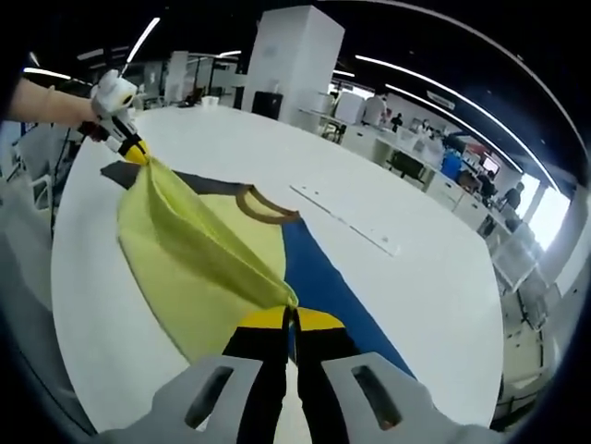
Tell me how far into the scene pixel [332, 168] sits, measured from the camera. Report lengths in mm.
Somewhere near 651 millimeters.
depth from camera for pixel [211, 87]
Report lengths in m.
The camera is 4.435 meters from pixel [211, 87].
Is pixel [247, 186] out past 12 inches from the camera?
Yes.
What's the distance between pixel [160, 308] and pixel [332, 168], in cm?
That's roughly 63.0 centimeters.
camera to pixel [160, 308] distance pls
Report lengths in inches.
7.0 inches.
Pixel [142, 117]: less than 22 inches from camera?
No.
